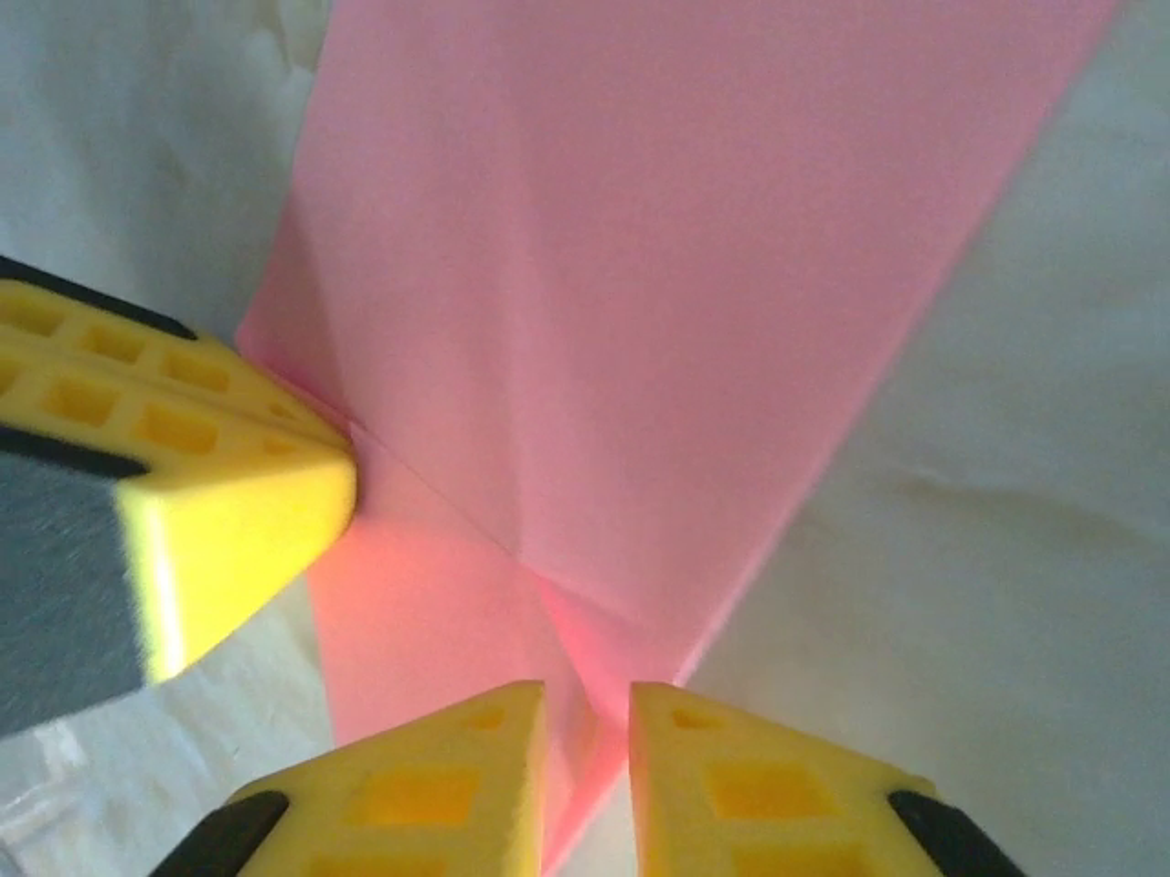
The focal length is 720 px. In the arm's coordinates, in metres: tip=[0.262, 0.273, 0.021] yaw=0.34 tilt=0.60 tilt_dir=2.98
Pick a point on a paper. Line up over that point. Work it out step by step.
Paper: pixel (677, 274)
Spot straight below the gripper: (634, 676)
Offset right in the picture ≈ 0.006 m
Offset up in the picture ≈ 0.056 m
Picture right, in the arm's axes = (cos(yaw), sin(yaw)) = (cos(0.34), sin(0.34)) = (0.943, 0.333)
Picture up, in the arm's axes = (-sin(yaw), cos(yaw)) = (-0.333, 0.943)
Move = offset right × picture right + offset up × picture up = 0.006 × (0.943, 0.333) + 0.056 × (-0.333, 0.943) = (-0.013, 0.055) m
New position = tip + move = (0.262, 0.273) + (-0.013, 0.055) = (0.249, 0.328) m
Distance to move = √((-0.013)² + 0.055²) = 0.057 m
Lined up to begin with (within 0.02 m)? 0.057 ≥ 0.02, so no
